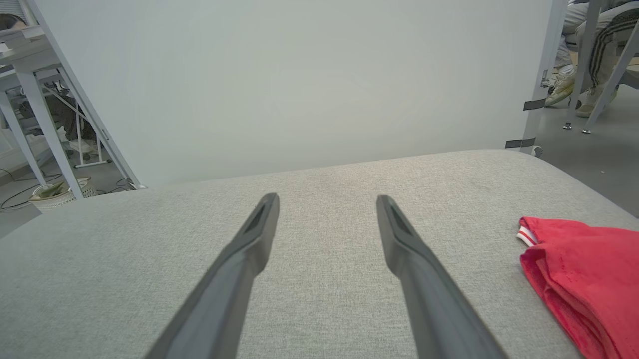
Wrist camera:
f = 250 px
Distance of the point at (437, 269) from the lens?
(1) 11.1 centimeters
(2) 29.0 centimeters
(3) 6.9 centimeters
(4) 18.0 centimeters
3
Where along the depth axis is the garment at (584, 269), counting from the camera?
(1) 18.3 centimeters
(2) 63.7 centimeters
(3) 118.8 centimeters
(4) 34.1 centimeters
1
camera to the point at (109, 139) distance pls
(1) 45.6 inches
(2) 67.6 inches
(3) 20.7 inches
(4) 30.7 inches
4
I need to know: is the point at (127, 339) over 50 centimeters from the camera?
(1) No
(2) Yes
1
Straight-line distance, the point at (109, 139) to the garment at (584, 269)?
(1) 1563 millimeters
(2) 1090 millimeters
2
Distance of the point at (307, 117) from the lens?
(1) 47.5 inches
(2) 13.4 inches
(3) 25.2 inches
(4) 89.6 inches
3
